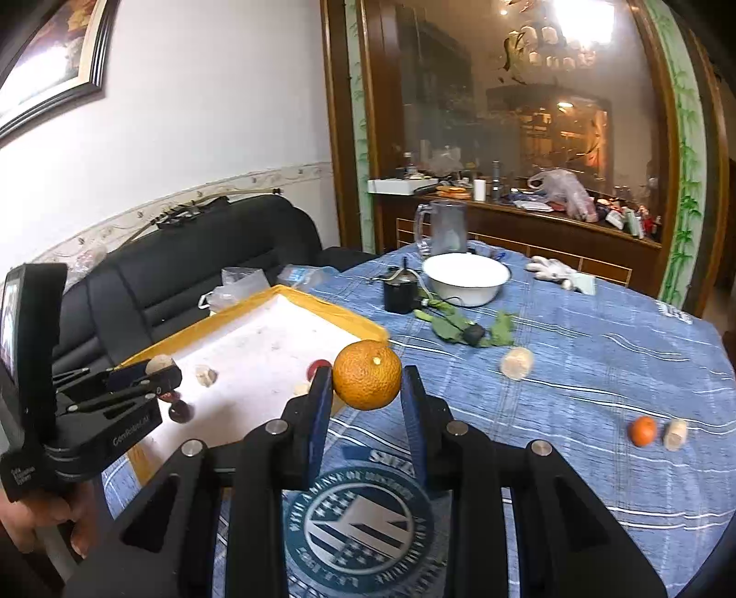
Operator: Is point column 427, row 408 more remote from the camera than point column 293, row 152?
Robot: Nope.
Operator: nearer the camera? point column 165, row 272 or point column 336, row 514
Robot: Point column 336, row 514.
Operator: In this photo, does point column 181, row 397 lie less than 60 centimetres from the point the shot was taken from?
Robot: Yep.
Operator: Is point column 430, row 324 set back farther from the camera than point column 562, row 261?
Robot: Nope.
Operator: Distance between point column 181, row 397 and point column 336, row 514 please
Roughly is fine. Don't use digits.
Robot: Twenty-three centimetres.
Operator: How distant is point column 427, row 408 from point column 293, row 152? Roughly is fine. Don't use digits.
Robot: One hundred fifty-nine centimetres.
